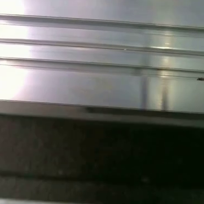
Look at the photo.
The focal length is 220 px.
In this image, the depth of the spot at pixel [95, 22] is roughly 20.8 cm.
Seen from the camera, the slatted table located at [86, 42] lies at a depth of 20.9 cm.
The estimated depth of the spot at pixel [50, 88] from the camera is 20.6 cm.
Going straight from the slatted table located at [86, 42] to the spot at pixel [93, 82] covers 3.9 cm.
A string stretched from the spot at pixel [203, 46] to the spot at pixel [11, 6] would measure 18.7 cm.
